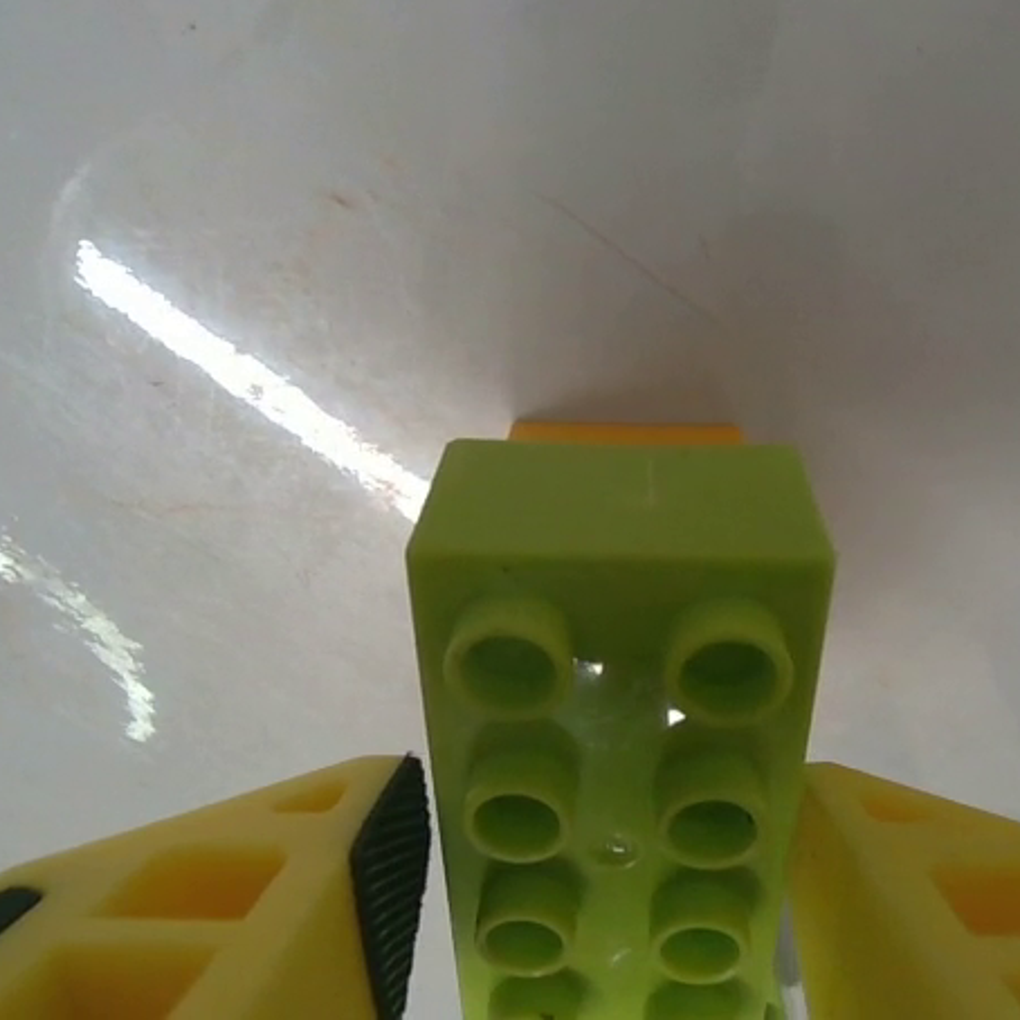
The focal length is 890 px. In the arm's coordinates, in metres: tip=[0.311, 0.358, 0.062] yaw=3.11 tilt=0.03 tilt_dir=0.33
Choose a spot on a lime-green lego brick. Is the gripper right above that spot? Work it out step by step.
Lime-green lego brick: pixel (618, 704)
Spot straight below the gripper: (603, 796)
Gap right in the image ≈ 0.001 m
Gap up in the image ≈ 0.023 m
Image right, in the arm's axes = (cos(yaw), sin(yaw)) = (cos(3.11), sin(3.11)) = (-1.000, 0.032)
Image up, in the arm's axes = (-sin(yaw), cos(yaw)) = (-0.032, -1.000)
Move = gap right × image right + gap up × image up = 0.001 × (-1.000, 0.032) + 0.023 × (-0.032, -1.000) = (-0.002, -0.023) m
Target = tip + move = (0.311, 0.358) + (-0.002, -0.023) = (0.309, 0.335) m
Distance to move = √((-0.002)² + (-0.023)²) = 0.023 m
Lined up (within 0.02 m)? 0.023 ≥ 0.02, so no
